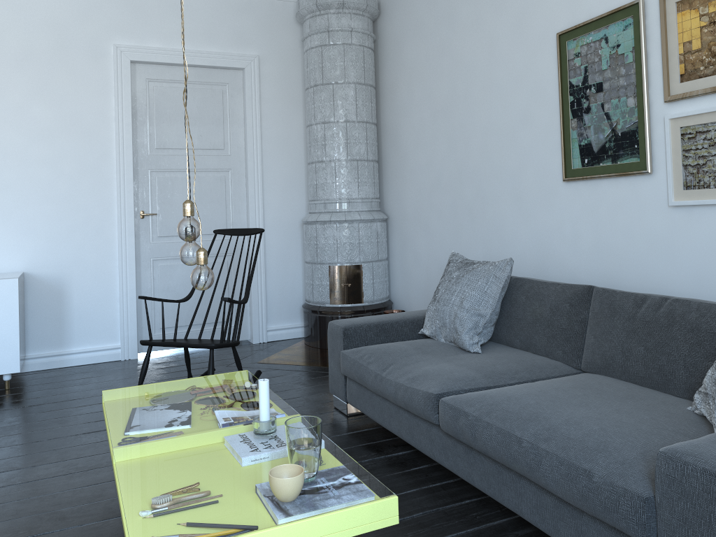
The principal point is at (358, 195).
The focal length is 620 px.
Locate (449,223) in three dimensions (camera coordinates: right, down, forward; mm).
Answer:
(653, 202, 4404)

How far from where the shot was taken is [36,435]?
3153 millimetres

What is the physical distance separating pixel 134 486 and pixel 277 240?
5009 mm

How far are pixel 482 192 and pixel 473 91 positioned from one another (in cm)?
68

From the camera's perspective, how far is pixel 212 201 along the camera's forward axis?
204 inches

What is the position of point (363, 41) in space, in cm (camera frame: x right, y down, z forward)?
(4, -127, 509)

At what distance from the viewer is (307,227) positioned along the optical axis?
5.09 m

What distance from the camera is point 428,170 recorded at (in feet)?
15.2

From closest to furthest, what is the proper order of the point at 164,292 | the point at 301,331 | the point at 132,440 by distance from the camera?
the point at 164,292 < the point at 301,331 < the point at 132,440

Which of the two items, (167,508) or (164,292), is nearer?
(164,292)

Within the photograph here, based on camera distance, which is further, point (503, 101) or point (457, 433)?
point (503, 101)

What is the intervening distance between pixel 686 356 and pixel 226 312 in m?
3.79

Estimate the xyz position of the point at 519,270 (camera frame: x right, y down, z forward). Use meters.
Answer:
(0.97, 0.45, 3.72)

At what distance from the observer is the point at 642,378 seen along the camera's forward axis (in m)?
2.39

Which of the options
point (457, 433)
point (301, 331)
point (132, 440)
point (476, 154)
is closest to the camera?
point (457, 433)

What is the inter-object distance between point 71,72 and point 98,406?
8.33ft

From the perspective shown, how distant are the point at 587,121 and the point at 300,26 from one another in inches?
122

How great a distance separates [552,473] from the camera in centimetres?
179

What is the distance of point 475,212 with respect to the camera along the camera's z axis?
13.5 ft

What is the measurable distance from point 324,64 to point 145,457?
6153 millimetres

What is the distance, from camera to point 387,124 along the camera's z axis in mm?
5233

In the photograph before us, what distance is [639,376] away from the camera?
2.40 meters

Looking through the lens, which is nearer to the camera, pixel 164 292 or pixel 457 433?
pixel 457 433
